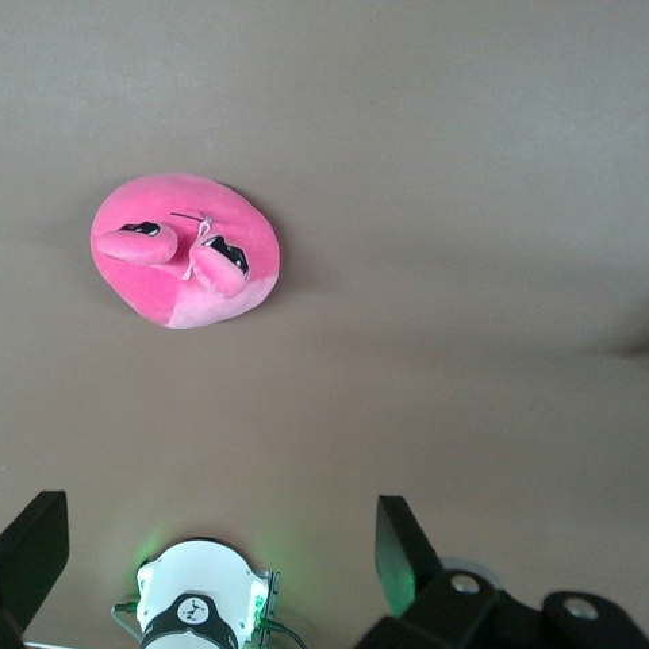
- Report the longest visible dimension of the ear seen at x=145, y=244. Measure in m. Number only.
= 0.063
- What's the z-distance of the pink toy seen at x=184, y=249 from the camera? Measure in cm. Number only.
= 44.0
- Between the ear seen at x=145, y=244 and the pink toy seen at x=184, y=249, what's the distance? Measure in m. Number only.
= 0.044
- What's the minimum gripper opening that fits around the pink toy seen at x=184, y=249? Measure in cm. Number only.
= 16.4
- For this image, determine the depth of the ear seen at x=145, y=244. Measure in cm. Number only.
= 40.4
